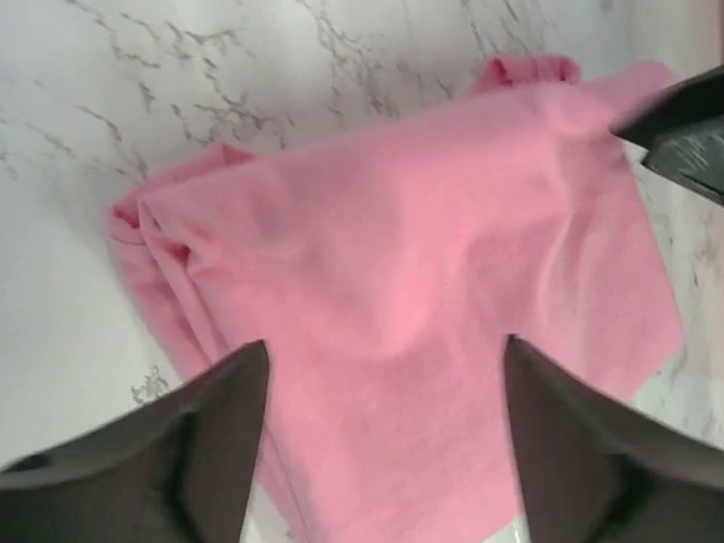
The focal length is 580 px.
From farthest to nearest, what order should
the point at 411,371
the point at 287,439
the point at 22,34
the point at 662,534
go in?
the point at 411,371, the point at 287,439, the point at 22,34, the point at 662,534

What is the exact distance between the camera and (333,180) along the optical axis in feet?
0.650

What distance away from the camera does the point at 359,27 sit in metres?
0.236

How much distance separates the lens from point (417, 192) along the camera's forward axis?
211 millimetres

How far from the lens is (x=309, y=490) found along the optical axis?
0.206 m

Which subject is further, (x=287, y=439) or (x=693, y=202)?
(x=693, y=202)

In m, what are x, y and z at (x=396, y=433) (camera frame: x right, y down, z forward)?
(0.014, 0.063, 0.222)

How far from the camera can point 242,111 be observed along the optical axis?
21.2cm

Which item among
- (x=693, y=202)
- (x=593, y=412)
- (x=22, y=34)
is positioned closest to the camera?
(x=593, y=412)

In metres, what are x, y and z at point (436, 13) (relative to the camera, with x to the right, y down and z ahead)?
(0.033, -0.115, 0.258)

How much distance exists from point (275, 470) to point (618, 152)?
207 millimetres

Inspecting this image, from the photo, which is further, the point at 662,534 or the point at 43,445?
the point at 43,445

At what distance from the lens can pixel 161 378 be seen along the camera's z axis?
0.207 meters

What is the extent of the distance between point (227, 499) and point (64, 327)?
0.105 metres

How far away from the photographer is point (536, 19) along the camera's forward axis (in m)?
0.295

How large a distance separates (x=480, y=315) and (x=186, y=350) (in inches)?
4.61

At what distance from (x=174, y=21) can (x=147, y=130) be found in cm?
3.7

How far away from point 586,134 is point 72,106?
0.199 meters

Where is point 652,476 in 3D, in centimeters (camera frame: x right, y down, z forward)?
(3.4, 2.4, 6.5)

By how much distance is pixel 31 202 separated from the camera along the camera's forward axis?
17.8 centimetres

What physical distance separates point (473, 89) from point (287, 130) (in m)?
0.102

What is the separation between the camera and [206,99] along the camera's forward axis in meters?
0.204

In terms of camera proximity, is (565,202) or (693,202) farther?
(693,202)
